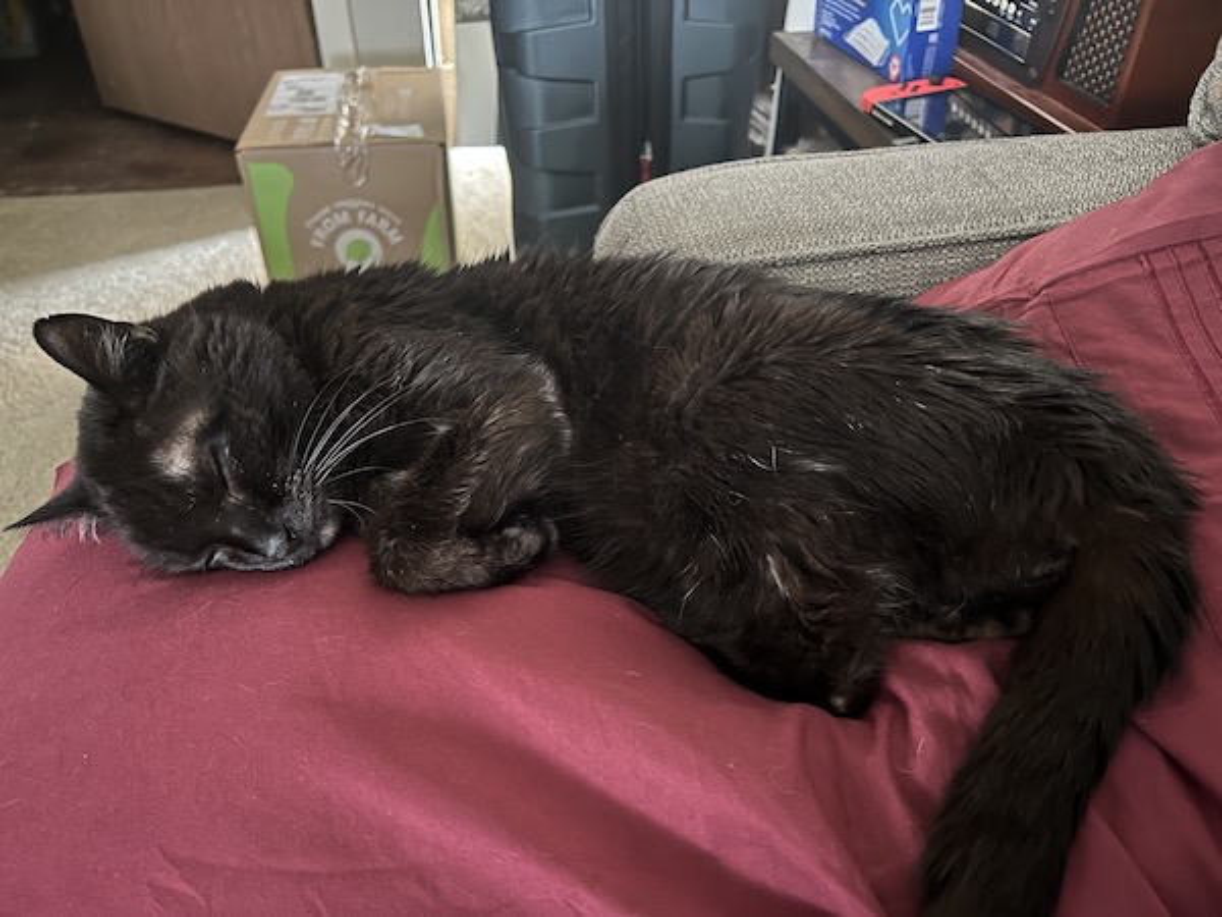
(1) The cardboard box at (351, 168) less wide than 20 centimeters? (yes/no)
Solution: No
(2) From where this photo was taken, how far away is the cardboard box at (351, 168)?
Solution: Around 1901 millimeters
